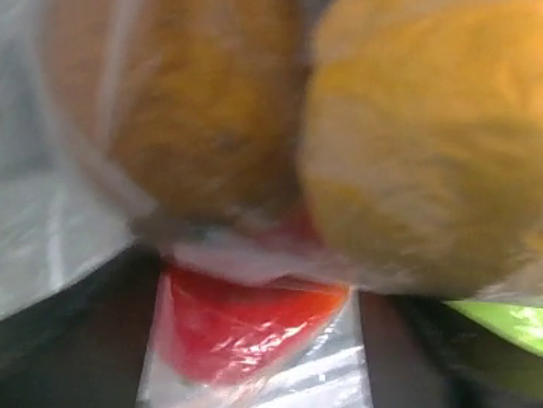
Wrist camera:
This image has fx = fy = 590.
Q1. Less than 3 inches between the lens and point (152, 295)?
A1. No.

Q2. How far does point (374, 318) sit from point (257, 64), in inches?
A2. 2.2

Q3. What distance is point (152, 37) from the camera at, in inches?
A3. 4.0

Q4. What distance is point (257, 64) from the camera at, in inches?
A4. 4.0

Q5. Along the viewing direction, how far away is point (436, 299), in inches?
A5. 4.2

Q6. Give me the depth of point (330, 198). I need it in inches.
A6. 3.9

